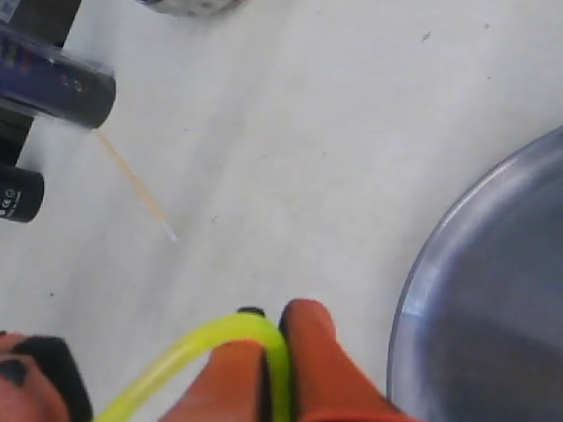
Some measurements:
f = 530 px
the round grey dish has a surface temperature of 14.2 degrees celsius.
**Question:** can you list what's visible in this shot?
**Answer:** there's a big round grey dish, a thin tan stick, some dark cylindrical objects, a bright yellow-green curved thing and reddish-orange gripper fingers on a pale surface.

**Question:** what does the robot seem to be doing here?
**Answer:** it looks like the gripper is handling a bendy yellow-green strip or tube over a table, maybe to move it somewhere.

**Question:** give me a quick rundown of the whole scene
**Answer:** the camera looks down at a pale, slightly speckled surface with a large round grey dish at the right edge. dark cylindrical objects and a thin tan stick are at the upper left. blurry reddish-orange gripper fingers and a bright yellow-green curved strip are close to the camera at the bottom.

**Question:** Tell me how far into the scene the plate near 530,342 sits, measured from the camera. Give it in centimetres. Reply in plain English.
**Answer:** Around 25.9 centimetres.

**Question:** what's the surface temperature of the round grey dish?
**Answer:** the round grey dish is at 14.2 degrees celsius.

